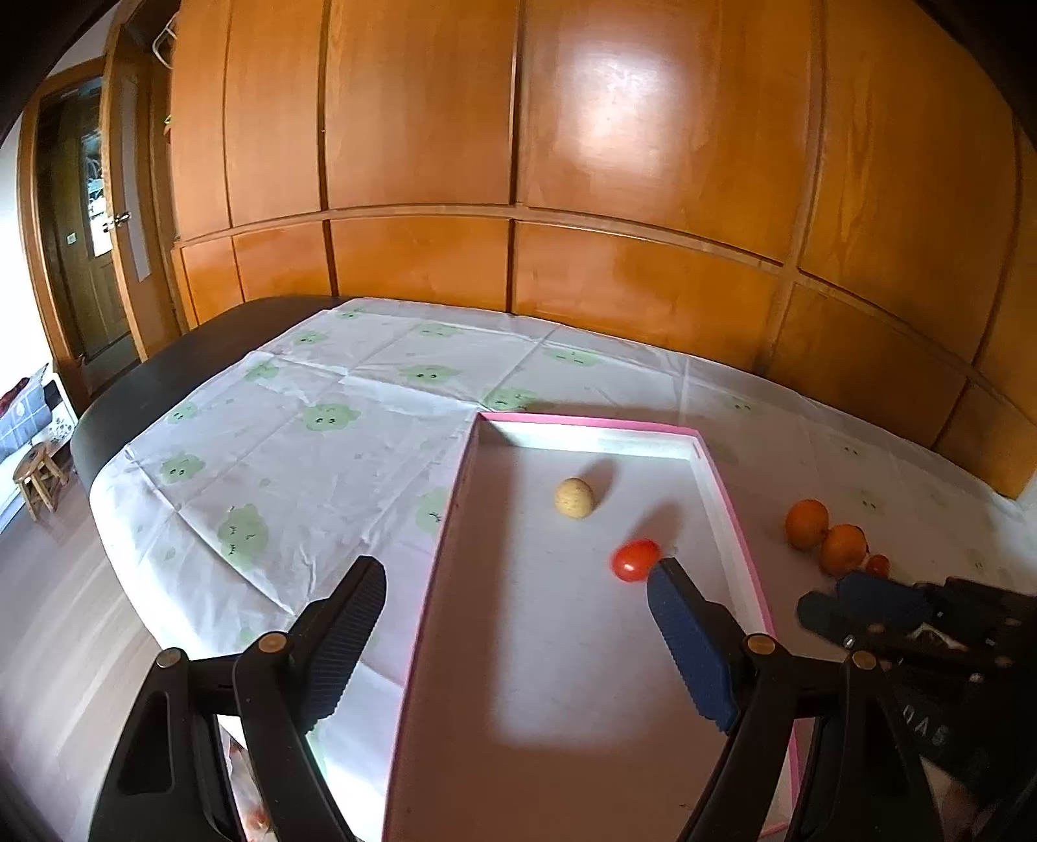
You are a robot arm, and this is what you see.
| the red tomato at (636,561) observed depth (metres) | 0.22 |
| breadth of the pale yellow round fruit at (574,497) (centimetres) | 3 |
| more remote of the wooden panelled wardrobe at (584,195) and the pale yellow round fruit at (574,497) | wooden panelled wardrobe |
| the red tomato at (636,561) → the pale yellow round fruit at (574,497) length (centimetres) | 6 |
